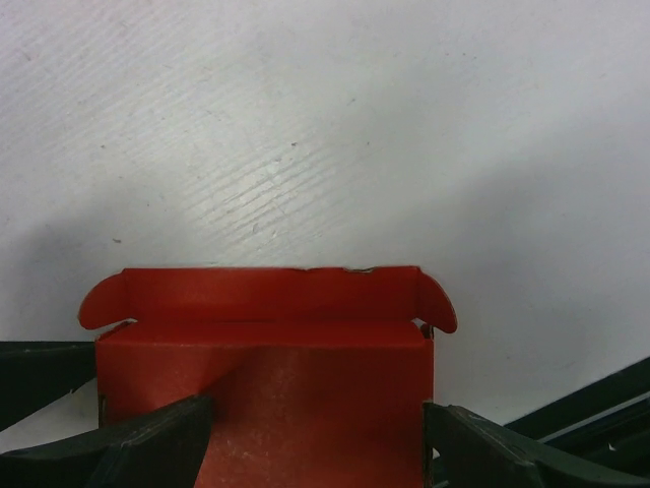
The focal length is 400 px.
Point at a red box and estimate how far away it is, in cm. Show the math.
Position in the image: (312, 360)
Edges: (98, 377), (432, 377)
Span in the image = 432 - 98 = 334 px
Real span ~ 11.5 cm
Depth = focal length * real span / span in the image = 400 * 11.5 / 334 = 13.8 cm
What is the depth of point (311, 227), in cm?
15.3
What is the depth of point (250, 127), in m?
0.15
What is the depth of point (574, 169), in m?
0.14
